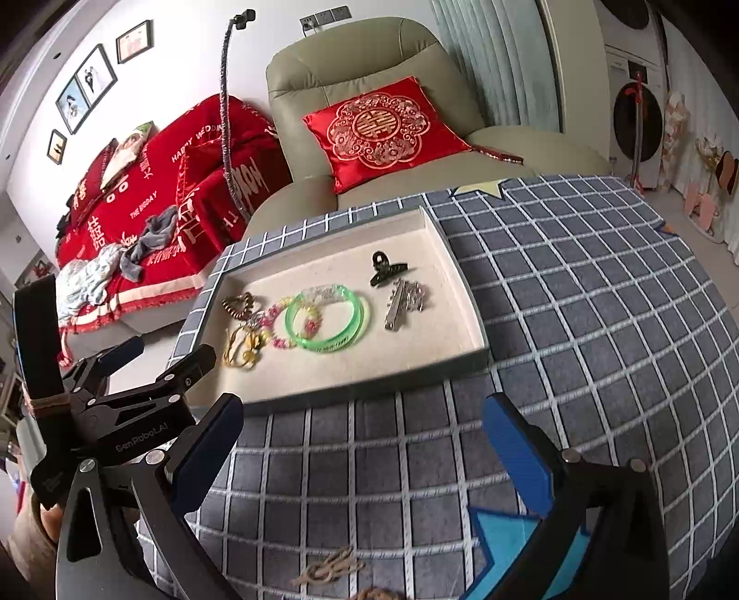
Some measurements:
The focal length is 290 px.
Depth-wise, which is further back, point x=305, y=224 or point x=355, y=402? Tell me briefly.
Of point x=305, y=224 and point x=355, y=402, the more remote from the camera is point x=305, y=224.

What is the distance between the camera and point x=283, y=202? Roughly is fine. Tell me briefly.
From the lens, point x=283, y=202 is about 0.70 meters away.

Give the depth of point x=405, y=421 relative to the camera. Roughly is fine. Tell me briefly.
The camera sees point x=405, y=421 at a depth of 0.20 meters.

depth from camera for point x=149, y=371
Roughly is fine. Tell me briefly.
The distance from the camera to point x=149, y=371 is 1.25 meters.

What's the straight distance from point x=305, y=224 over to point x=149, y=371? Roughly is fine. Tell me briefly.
Taking depth into account, point x=305, y=224 and point x=149, y=371 are 1.43 meters apart.

